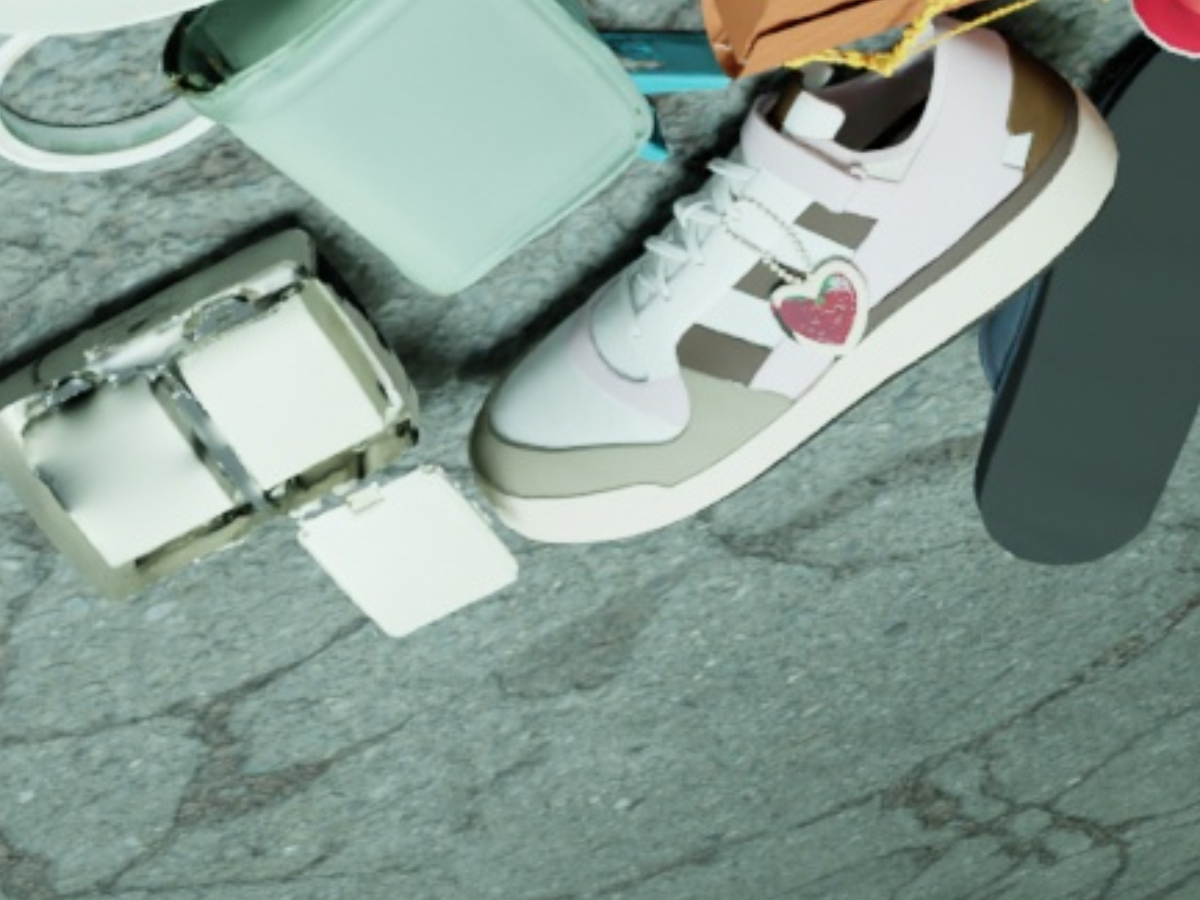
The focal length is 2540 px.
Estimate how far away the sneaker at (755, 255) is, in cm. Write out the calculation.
Edges: (481, 492), (1062, 78)
Actual size parallel to the image plane ≈ 27.7 cm
Size in pixels = √((1062 − 481)² + (492 − 78)²) = 713 px
Depth = focal length × actual size ÷ size in pixels = 2540 × 27.7 ÷ 713 = 98.7 cm
